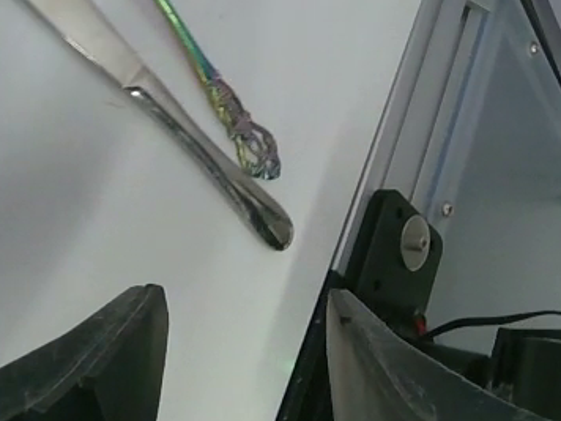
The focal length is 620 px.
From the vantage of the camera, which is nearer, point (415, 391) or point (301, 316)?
point (415, 391)

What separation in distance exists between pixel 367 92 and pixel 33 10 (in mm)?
171

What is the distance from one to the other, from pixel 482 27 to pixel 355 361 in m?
0.35

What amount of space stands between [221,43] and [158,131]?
0.04 metres

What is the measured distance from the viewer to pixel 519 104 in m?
0.44

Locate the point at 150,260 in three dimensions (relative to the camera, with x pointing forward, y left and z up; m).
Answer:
(0.212, 0.045, -0.017)

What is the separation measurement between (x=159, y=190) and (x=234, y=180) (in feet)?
0.11

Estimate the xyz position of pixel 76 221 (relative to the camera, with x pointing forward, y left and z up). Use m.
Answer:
(0.190, 0.063, -0.003)

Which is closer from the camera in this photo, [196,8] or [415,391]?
[415,391]

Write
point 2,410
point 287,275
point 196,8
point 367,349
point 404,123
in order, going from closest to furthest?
point 2,410, point 367,349, point 196,8, point 287,275, point 404,123

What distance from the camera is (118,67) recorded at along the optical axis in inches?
7.71

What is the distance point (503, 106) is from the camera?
1.386ft

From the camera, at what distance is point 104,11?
19.2 centimetres

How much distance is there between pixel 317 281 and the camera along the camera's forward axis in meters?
0.28

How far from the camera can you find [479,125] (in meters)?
0.40

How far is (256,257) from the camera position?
0.823 ft

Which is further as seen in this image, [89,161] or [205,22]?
[205,22]

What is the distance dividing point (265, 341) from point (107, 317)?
150 mm

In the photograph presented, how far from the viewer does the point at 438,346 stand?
0.930ft

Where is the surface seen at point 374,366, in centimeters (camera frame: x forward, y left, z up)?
(9.2, -1.4, -2.3)

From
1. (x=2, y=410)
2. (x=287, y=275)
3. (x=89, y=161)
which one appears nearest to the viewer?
(x=2, y=410)

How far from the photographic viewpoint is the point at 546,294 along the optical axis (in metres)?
0.51

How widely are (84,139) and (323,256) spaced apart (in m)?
0.13
